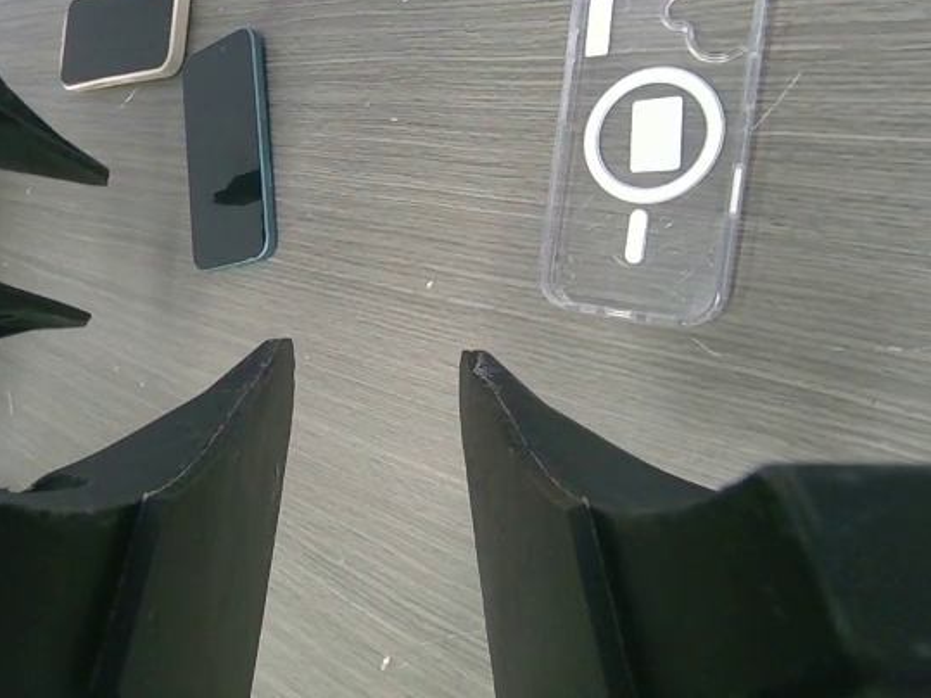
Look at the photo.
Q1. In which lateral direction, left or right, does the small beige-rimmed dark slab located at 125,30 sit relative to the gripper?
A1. Left

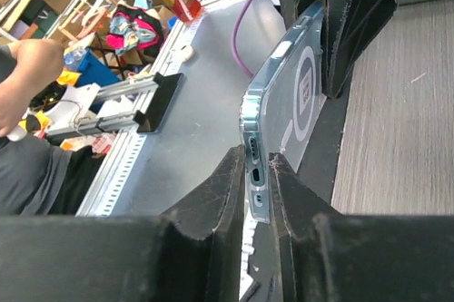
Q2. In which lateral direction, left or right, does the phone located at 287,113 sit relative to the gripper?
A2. Right

